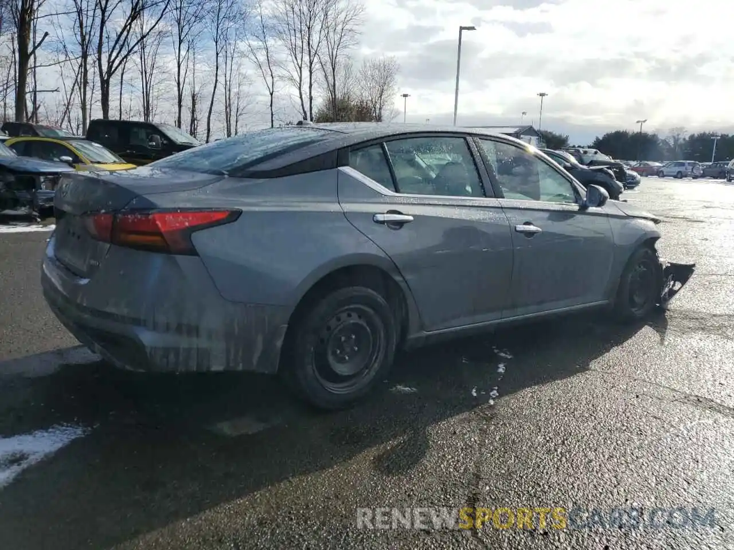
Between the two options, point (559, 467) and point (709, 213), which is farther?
point (709, 213)

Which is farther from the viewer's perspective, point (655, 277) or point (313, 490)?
point (655, 277)

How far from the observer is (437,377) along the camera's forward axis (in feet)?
13.3

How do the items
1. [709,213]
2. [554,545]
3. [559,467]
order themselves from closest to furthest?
[554,545] → [559,467] → [709,213]

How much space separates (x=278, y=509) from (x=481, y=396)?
163 centimetres

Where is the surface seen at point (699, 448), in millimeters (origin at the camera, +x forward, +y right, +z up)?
(3197, 1735, -906)

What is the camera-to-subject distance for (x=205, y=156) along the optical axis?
373 cm

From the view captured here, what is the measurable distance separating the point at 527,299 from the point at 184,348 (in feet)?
7.91

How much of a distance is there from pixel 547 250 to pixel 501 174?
24.5 inches

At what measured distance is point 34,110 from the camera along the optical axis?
34500 millimetres

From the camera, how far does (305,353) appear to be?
10.6ft

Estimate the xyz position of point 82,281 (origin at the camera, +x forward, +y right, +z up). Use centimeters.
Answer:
(310, -144, -3)

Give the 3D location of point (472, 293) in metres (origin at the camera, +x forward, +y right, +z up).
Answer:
(3.90, 0.67, -0.12)

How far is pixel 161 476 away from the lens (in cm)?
274

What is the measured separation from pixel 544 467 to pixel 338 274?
1.43 meters

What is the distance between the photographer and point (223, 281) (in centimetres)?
291

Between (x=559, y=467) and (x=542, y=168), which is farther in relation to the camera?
(x=542, y=168)

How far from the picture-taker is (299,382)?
3.26 metres

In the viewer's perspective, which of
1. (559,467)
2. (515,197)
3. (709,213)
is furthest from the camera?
(709,213)

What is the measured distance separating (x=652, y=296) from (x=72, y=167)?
952cm

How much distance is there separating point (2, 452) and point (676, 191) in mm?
32746

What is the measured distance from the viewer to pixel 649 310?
5473 millimetres

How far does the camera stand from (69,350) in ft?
13.9
